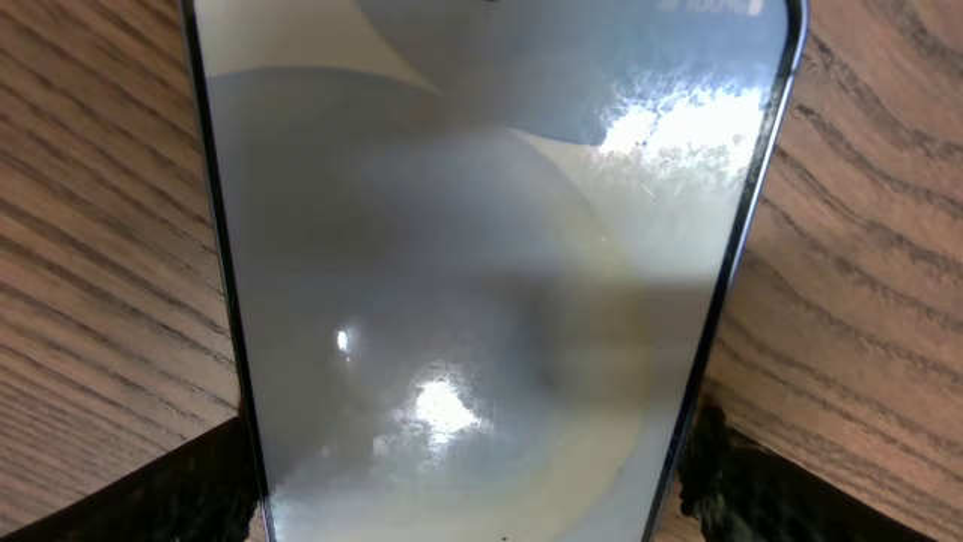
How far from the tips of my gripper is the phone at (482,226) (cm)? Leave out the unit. 4.6
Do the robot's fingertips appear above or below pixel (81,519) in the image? above
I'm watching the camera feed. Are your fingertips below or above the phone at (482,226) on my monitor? below
